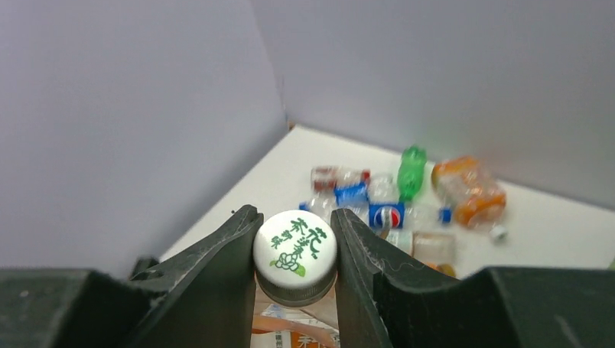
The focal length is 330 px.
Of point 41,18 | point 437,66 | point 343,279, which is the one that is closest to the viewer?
point 343,279

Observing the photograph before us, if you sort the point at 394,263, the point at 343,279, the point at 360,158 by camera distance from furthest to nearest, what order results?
1. the point at 360,158
2. the point at 343,279
3. the point at 394,263

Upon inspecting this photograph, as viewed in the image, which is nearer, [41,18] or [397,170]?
[41,18]

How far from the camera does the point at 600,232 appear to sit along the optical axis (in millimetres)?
637

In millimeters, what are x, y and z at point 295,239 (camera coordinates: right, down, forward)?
(-4, 22, 111)

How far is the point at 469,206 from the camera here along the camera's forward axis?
0.667 metres

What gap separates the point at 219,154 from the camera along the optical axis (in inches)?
36.29

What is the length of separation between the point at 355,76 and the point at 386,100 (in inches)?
3.81

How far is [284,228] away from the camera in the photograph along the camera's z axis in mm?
114

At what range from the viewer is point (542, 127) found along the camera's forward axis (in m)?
0.640

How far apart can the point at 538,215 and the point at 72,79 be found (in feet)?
3.095

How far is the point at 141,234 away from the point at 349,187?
513mm

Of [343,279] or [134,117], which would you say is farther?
[134,117]

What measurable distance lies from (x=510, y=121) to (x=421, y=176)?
21.2cm

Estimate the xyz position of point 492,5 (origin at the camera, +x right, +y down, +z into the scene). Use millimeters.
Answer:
(308, -281, 551)

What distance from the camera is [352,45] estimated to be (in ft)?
2.504

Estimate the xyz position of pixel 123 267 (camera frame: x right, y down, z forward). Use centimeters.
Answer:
(-43.9, 22.3, 78.1)

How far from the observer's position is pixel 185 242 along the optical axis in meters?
0.834

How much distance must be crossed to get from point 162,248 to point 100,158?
0.988ft

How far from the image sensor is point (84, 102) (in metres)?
0.608

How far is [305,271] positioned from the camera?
0.348ft

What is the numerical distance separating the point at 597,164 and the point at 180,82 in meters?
0.871

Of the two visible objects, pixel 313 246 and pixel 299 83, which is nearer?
pixel 313 246
